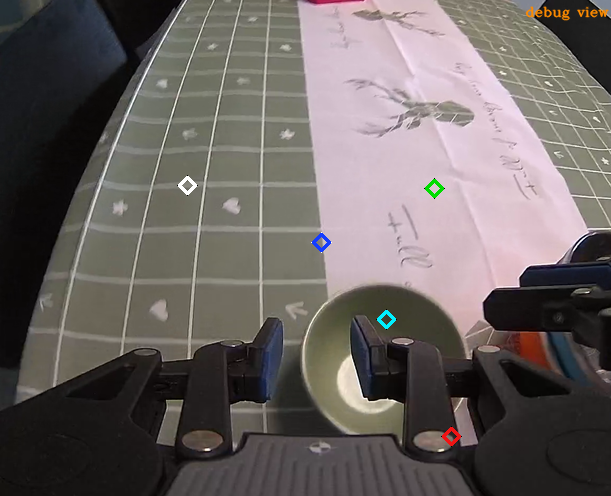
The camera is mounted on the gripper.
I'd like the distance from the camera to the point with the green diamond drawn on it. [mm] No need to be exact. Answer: 354
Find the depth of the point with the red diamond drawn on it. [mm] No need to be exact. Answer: 61
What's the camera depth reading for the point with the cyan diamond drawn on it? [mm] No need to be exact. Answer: 243
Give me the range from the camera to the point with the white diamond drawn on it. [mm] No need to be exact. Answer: 332
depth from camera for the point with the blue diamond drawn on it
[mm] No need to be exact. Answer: 311
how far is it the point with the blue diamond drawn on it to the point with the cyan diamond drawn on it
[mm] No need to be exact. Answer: 93
